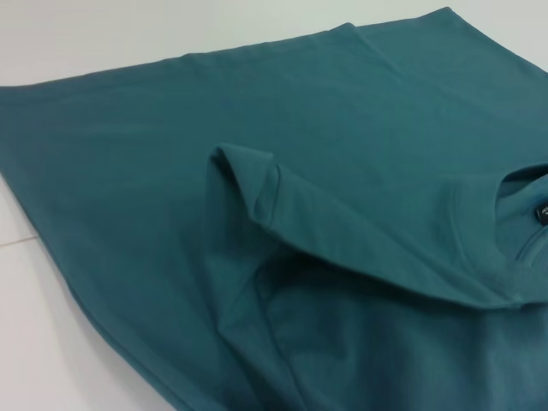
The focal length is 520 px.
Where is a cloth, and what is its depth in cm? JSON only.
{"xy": [282, 291], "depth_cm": 29.0}
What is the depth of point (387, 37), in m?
0.568
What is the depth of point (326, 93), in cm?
46.2
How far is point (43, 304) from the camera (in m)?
0.265
